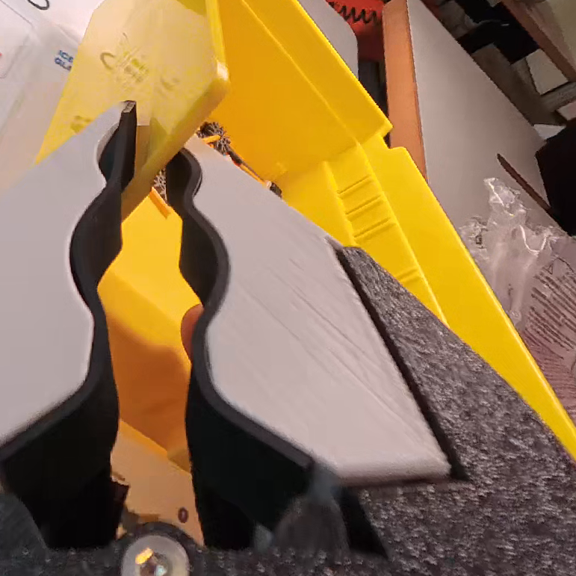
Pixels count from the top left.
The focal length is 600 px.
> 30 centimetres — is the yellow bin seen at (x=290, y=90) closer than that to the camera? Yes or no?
no
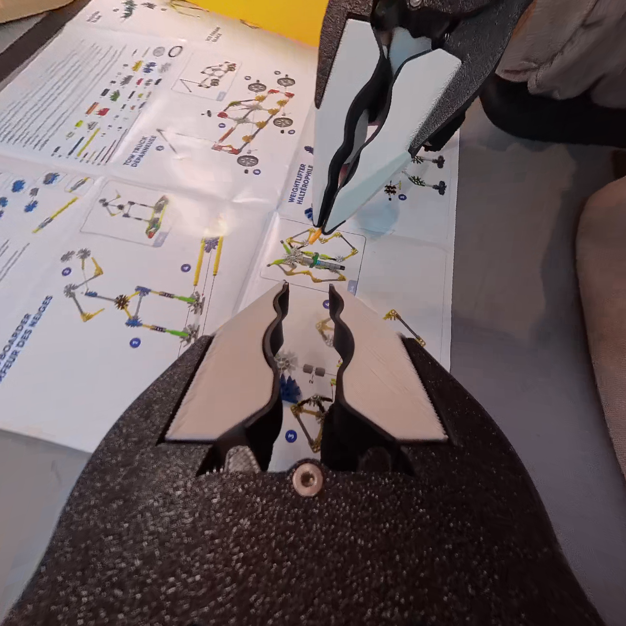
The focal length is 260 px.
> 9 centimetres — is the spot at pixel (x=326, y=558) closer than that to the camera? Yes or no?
yes
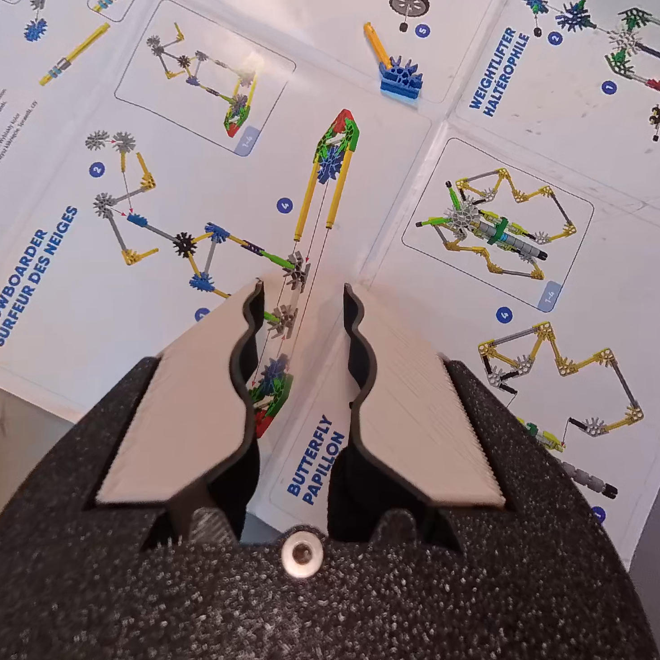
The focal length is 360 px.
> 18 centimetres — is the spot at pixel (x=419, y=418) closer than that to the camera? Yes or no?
yes
